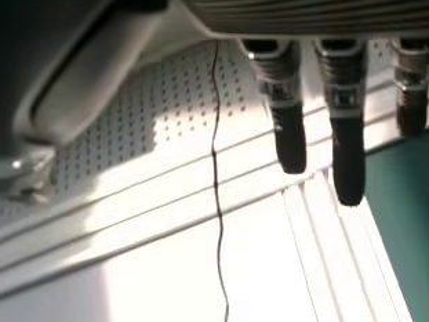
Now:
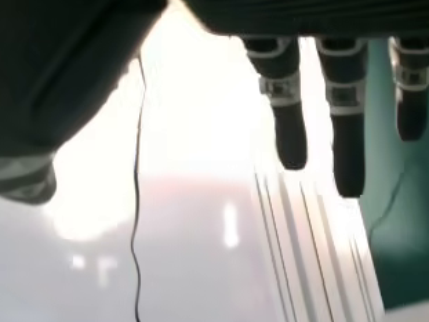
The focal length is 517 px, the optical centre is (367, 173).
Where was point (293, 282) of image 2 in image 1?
out of view
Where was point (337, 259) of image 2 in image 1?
out of view
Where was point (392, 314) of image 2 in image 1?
out of view
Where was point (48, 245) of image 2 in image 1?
out of view
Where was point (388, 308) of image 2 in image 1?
out of view
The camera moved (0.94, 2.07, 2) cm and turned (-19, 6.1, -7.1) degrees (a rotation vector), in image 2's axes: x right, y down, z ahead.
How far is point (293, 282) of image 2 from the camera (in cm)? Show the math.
In image 1: out of view, so can't triangulate
Depth ~ 59.3 cm
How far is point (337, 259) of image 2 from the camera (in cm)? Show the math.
In image 1: out of view, so can't triangulate
Depth ~ 59.7 cm
